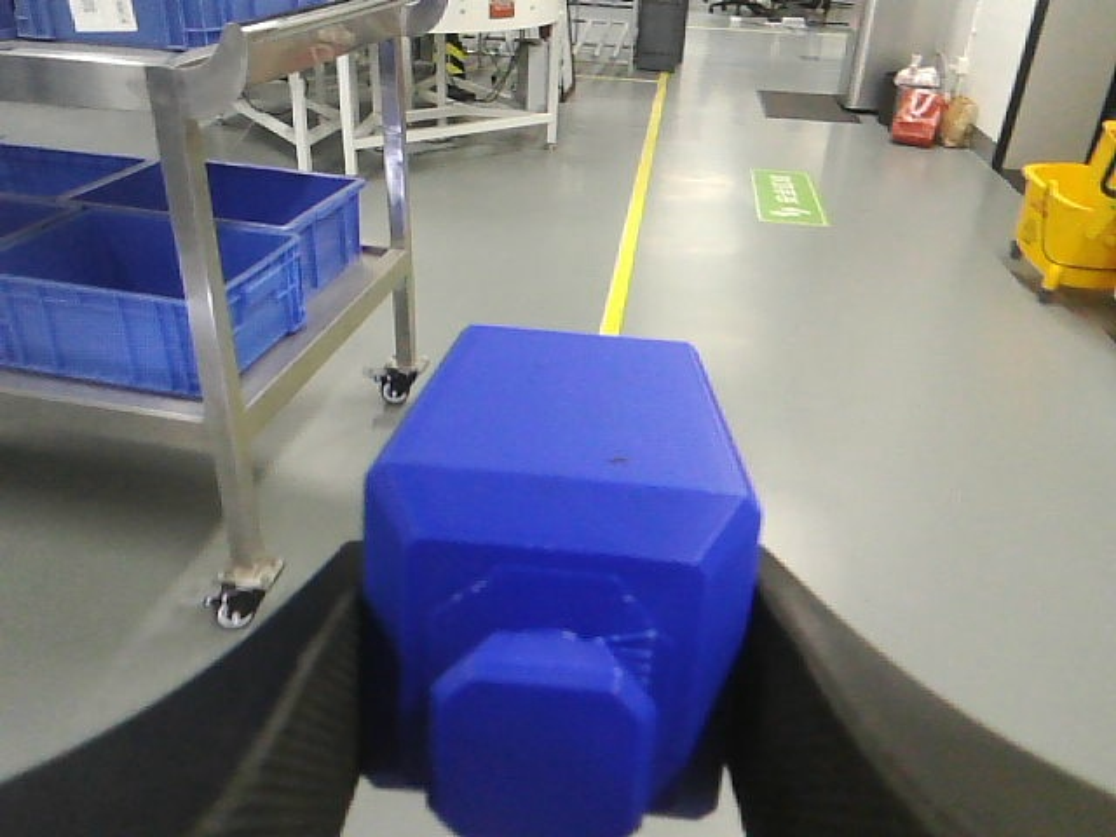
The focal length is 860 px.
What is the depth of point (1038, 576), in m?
1.665
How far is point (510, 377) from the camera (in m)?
0.133
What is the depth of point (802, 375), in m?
2.304
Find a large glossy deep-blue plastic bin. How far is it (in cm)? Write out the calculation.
Location: (564, 510)
Edge pixels: (367, 579), (752, 586)
Span in the image = sqrt((752 - 367)^2 + (586 - 579)^2) = 385 px
Actual span ≈ 4.5 cm
Distance = focal length * actual span / span in the image = 860 * 4.5 / 385 = 10.1 cm
